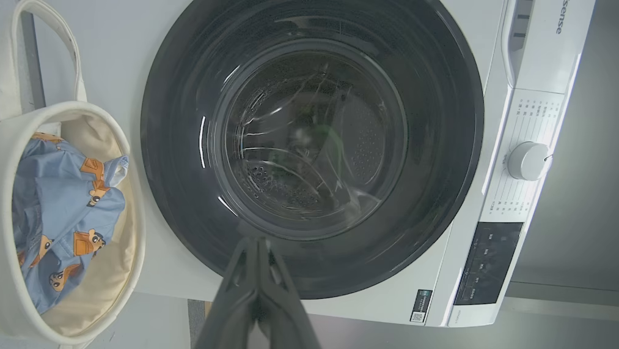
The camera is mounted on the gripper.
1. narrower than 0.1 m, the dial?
Yes
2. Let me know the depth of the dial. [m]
0.444 m
